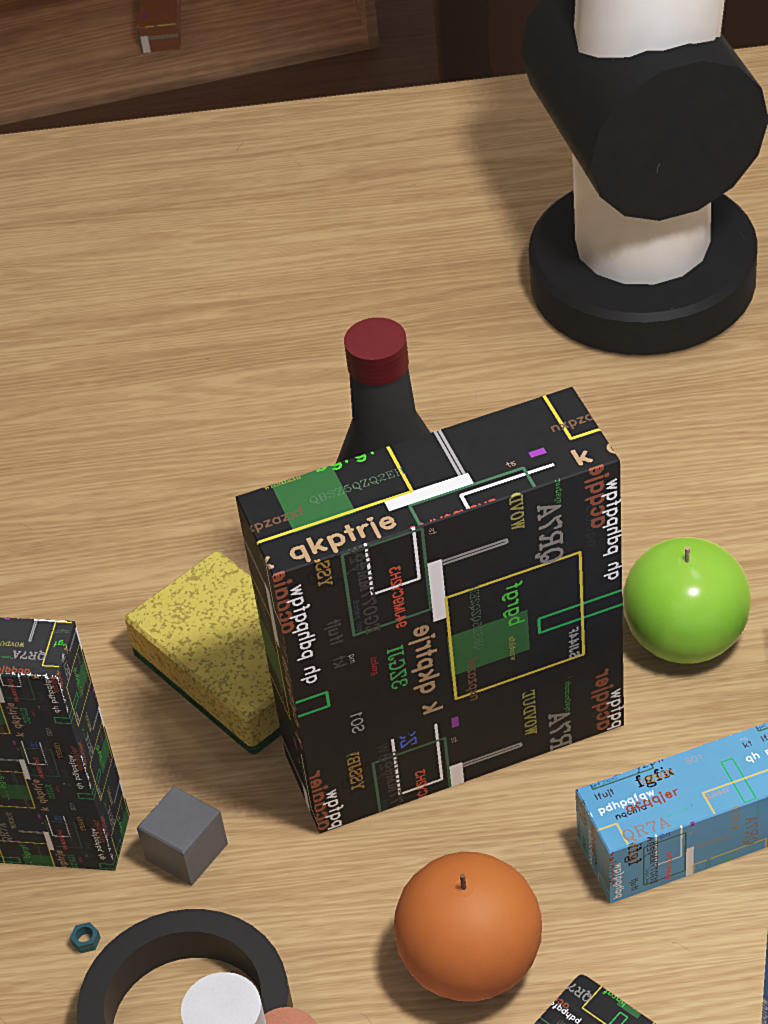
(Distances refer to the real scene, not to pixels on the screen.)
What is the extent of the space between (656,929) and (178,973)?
23.7cm

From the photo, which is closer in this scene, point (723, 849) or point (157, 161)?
point (723, 849)

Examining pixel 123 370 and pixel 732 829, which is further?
pixel 123 370

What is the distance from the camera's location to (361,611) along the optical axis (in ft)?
3.508

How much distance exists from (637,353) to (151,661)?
365 millimetres

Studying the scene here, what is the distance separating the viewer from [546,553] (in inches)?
42.87

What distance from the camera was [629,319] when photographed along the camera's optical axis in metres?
1.378

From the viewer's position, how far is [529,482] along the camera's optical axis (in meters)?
1.056

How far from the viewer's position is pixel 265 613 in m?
1.100

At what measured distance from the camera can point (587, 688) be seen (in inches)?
46.24

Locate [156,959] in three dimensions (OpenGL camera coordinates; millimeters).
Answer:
(-113, -221, -1126)

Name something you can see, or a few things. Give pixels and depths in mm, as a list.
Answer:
- block [182,835]: 1148 mm
- sponge [211,648]: 1227 mm

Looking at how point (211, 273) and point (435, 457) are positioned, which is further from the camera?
point (211, 273)

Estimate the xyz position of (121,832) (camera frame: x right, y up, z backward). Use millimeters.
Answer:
(-136, -166, -1181)

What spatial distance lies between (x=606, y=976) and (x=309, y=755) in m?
0.181

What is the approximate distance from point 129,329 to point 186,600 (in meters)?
0.271

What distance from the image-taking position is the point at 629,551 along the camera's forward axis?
1293mm

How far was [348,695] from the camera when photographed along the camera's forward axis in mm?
1108
